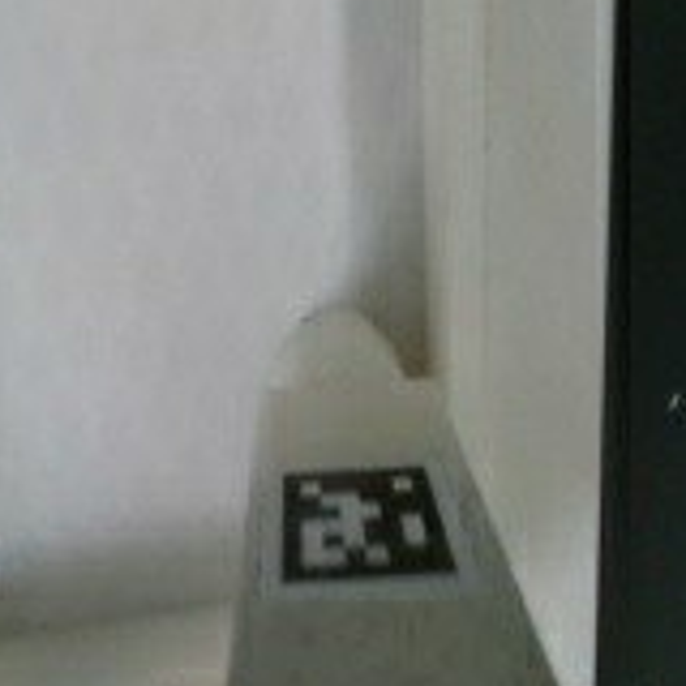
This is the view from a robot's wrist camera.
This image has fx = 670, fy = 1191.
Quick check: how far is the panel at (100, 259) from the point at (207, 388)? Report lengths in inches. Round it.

About 1 inch

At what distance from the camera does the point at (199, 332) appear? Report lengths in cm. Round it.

About 14 centimeters

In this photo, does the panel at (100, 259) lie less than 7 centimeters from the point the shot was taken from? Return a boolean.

False

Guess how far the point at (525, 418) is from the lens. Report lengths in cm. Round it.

About 12 centimeters

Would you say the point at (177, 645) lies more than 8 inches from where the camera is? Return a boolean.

False

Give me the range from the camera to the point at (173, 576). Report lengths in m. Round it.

About 0.15 meters

